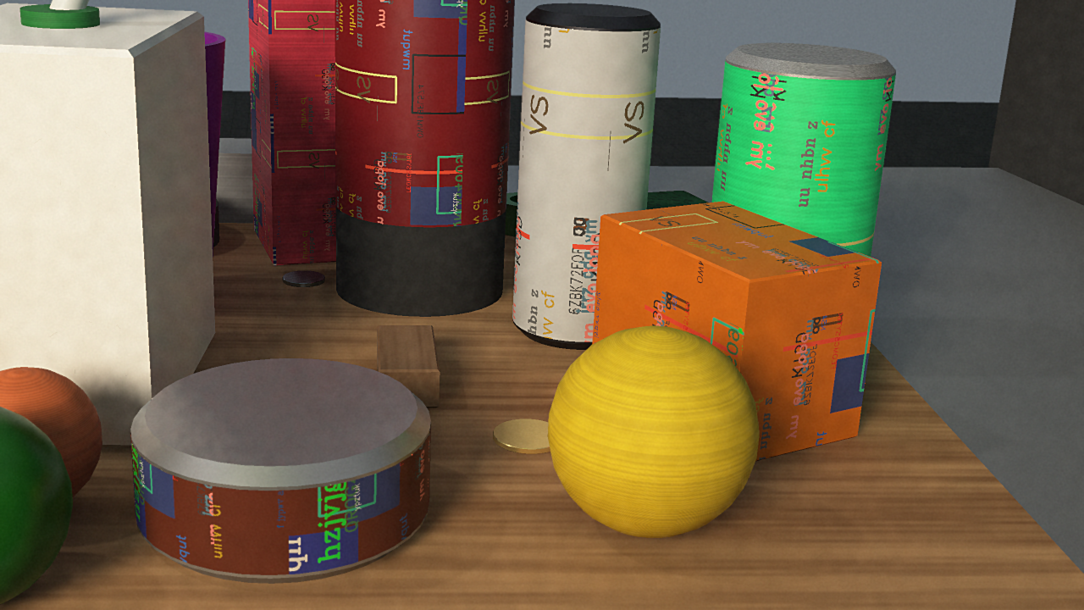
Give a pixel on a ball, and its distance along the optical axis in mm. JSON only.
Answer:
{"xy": [653, 431], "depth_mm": 348}

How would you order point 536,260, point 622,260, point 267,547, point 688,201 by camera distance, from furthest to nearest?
point 688,201
point 536,260
point 622,260
point 267,547

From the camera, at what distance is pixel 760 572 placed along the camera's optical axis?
14.37 inches

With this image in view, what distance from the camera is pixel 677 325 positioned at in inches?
17.40

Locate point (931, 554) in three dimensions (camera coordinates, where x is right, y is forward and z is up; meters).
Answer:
(0.115, 0.380, -0.074)

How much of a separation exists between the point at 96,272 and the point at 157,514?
0.296 ft

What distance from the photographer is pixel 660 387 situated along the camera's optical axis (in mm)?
351

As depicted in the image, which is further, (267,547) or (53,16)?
(53,16)

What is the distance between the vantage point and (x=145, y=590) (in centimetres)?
34.1

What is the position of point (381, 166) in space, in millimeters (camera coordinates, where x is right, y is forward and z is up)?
(-67, 535, 58)

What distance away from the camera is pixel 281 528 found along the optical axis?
0.337 metres

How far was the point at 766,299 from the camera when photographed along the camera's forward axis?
16.24 inches

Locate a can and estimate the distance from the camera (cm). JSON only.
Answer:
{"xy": [281, 469], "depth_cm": 33.6}

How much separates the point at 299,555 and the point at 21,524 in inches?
2.76

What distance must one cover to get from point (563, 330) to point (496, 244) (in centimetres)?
6.7

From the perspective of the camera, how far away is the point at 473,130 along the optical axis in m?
0.536

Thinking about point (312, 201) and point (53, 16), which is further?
point (312, 201)

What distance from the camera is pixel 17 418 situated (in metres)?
0.324

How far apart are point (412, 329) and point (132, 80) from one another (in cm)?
15.6
